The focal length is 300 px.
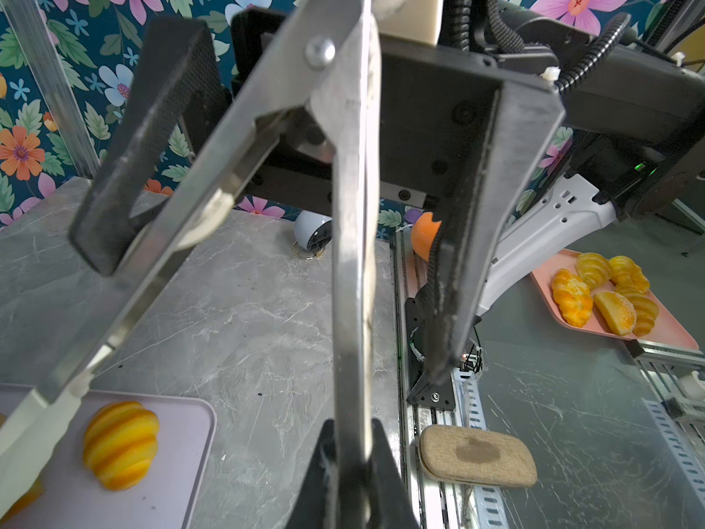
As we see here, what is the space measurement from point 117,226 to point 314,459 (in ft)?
0.246

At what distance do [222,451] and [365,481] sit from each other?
383 millimetres

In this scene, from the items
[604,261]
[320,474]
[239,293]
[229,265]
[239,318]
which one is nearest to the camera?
[320,474]

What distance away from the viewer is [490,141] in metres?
0.085

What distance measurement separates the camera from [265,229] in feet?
2.129

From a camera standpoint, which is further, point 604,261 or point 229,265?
point 604,261

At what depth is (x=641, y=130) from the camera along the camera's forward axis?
0.824 feet

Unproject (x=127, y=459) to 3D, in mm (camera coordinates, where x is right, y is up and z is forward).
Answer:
(-242, -197, 318)

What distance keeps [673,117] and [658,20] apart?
35.7cm

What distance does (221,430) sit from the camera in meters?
0.383

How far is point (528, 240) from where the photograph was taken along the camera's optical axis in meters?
0.362

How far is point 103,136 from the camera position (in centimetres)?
64.3

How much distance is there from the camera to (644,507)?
16.58 inches

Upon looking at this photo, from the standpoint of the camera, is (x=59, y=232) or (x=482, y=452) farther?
(x=59, y=232)

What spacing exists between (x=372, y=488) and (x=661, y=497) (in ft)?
2.135

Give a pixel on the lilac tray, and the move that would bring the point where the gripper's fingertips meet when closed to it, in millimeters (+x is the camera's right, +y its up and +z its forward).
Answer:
(179, 440), offset (-214, -152, 272)

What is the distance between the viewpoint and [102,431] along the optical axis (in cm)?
32.3

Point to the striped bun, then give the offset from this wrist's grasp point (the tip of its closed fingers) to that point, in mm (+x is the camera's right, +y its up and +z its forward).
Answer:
[121, 444], offset (-249, -131, 226)

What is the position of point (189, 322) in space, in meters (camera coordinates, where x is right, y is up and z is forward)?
(-0.260, -0.086, 0.474)
